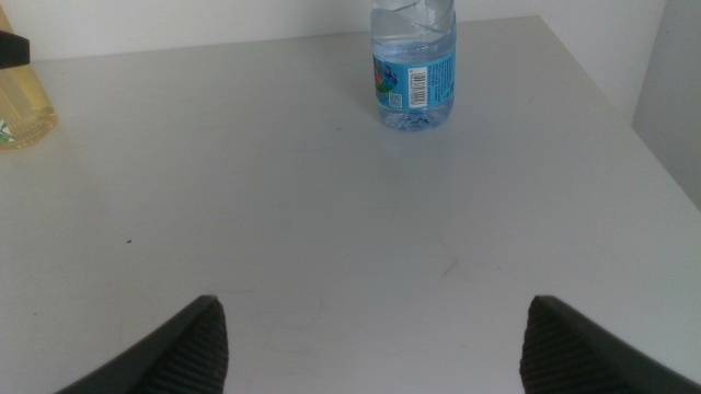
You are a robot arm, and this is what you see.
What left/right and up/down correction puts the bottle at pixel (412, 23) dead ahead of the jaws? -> right 1.5 inches, up 2.5 inches
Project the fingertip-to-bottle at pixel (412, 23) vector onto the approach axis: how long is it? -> ~11.0 inches
